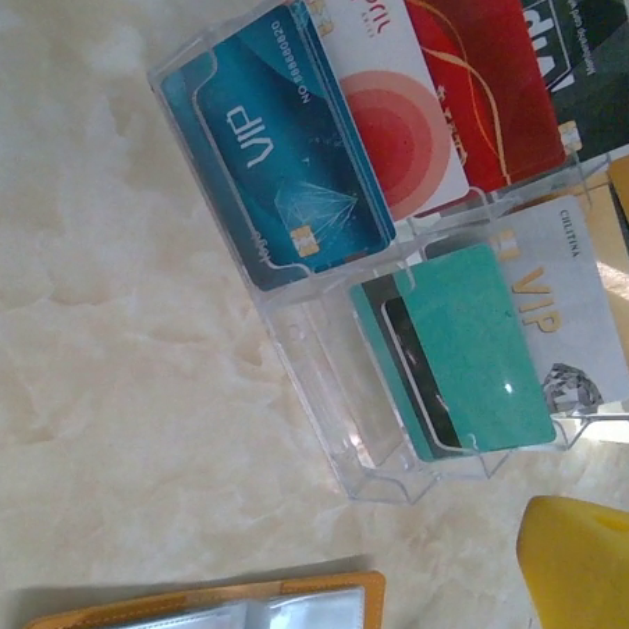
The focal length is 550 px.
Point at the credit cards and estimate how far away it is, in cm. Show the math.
Location: (285, 157)
Opposite edges: (223, 29), (321, 271)
Apparent size = sqrt((321 - 223)^2 + (271 - 29)^2) = 261 px
True size: about 9.1 cm
Depth = focal length * true size / apparent size = 550 * 9.1 / 261 = 19.2 cm
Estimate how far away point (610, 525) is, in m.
0.078
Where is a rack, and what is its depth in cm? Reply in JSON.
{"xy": [362, 471], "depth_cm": 25.2}
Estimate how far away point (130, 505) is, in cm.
18.8
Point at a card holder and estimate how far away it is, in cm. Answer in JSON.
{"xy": [209, 606], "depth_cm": 19.6}
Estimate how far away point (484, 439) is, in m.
0.223
